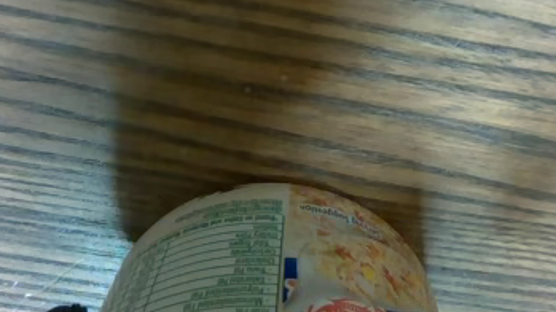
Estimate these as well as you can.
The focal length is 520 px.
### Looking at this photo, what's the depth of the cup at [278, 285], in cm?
about 7.3 cm

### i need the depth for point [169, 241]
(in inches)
about 3.6 in

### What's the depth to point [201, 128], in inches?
about 3.9 in

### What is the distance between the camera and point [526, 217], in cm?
about 10.5 cm

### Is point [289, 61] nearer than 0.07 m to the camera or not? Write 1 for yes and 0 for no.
0

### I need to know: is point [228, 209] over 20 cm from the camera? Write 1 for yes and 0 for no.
0

